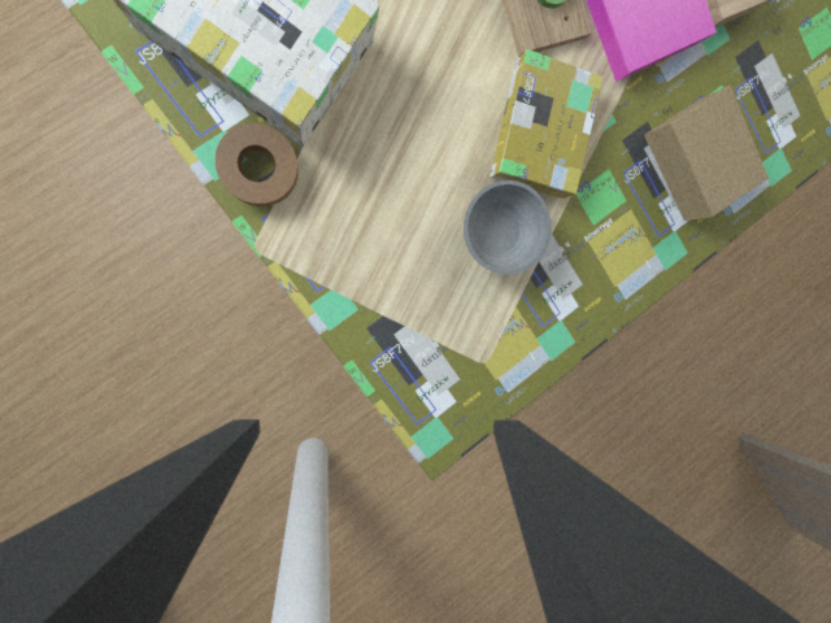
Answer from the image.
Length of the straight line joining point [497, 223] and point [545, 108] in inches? 4.6
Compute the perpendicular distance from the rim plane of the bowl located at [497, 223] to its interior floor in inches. 1.0
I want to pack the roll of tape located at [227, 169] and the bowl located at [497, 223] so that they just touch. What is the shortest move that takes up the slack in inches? 6.2
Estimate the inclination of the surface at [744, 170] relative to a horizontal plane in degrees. 0
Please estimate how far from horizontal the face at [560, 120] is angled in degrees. 0
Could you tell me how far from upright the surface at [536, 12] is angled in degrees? 89
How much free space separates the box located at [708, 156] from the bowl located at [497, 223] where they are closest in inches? 6.1
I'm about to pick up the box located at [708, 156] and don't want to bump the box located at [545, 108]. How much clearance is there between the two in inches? 3.0
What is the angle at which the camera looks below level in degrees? 77
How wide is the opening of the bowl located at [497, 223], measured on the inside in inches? 3.2
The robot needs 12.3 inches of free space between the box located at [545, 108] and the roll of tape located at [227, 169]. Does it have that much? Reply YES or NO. NO
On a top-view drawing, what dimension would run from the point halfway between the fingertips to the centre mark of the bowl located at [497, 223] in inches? 7.1
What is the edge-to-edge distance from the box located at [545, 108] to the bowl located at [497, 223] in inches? 0.3
